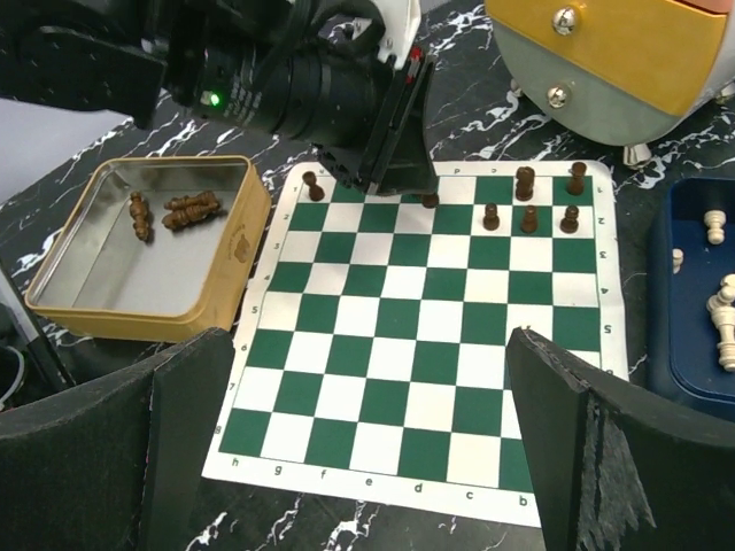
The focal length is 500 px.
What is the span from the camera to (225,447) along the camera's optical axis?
0.407 metres

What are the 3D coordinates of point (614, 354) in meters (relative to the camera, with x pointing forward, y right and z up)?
(0.377, 0.193, -0.061)

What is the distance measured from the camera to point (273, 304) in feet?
1.541

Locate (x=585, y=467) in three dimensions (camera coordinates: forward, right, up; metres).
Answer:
(0.090, 0.041, -0.036)

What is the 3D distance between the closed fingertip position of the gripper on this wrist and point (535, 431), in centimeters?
5.4

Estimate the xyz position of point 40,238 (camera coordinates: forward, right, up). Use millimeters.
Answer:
(590, -376, 43)

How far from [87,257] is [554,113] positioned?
19.67 inches

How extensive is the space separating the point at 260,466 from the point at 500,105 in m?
0.441

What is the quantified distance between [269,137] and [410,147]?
11.41 inches

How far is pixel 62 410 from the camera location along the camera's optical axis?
3.31 inches

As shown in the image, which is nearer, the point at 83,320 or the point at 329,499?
the point at 329,499

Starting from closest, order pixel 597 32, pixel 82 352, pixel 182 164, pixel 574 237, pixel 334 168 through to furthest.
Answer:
pixel 334 168
pixel 597 32
pixel 574 237
pixel 82 352
pixel 182 164

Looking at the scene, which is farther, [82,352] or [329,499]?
[82,352]

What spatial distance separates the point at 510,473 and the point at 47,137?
70.1 centimetres

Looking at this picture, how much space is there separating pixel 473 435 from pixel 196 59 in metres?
0.305

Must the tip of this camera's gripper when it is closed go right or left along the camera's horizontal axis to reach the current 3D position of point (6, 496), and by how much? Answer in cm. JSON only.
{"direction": "left", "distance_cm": 4.5}

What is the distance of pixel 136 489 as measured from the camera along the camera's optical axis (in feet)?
0.311

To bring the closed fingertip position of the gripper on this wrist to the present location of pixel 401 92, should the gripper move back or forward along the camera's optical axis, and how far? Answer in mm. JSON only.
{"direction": "forward", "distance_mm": 157}

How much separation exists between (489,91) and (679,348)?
13.63 inches

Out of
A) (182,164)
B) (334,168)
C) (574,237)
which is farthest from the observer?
(182,164)

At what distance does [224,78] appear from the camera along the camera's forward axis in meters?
0.258

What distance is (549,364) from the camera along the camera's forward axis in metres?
0.110

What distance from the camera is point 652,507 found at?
6.7 centimetres

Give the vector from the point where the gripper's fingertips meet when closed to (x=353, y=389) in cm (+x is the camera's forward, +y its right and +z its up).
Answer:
(26.0, -1.1, -7.5)

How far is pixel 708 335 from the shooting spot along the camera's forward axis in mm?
367

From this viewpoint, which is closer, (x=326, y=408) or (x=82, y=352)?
(x=326, y=408)

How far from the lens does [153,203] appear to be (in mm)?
575
